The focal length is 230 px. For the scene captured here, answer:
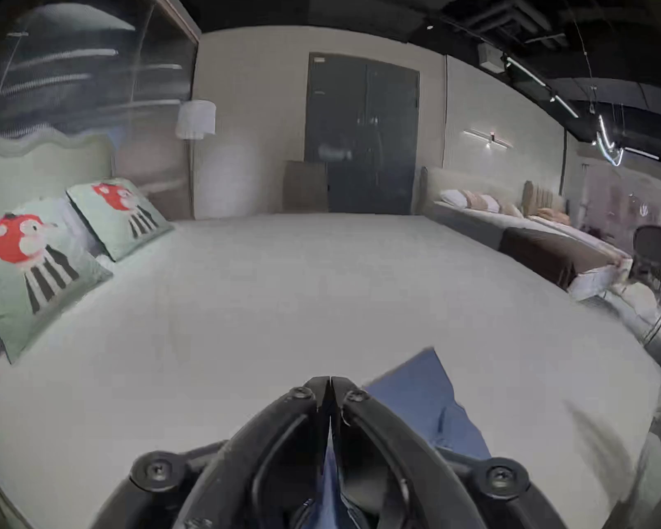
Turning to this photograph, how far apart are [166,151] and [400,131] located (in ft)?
8.834

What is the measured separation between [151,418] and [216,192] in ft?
8.948

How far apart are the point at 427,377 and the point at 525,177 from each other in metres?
4.829

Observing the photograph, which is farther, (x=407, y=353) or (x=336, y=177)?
(x=336, y=177)

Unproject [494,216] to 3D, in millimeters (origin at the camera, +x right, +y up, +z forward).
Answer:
(1769, 555, 2101)

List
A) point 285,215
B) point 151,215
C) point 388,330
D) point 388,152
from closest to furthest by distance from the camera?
1. point 388,330
2. point 151,215
3. point 285,215
4. point 388,152

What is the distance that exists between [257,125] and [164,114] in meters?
1.058

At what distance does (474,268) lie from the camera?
630 millimetres

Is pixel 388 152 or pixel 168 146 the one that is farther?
pixel 388 152

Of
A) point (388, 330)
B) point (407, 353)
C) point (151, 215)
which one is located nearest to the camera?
point (407, 353)

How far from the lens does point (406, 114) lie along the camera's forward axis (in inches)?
100.58

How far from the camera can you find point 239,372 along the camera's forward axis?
26.0cm

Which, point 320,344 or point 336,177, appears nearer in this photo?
point 320,344

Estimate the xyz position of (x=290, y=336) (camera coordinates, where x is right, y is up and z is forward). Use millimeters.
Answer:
(-61, -107, 333)

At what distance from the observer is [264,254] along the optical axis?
660 mm

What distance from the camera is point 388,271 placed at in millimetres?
572

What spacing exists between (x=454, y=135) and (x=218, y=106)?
3064mm

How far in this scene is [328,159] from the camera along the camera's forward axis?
264.0cm

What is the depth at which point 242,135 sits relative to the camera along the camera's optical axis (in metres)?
2.306

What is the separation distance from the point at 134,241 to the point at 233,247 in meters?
0.433

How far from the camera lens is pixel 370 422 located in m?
0.068

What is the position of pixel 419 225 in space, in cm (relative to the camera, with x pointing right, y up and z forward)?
(45.2, 20.3, 113.1)

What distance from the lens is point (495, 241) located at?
1.716 metres
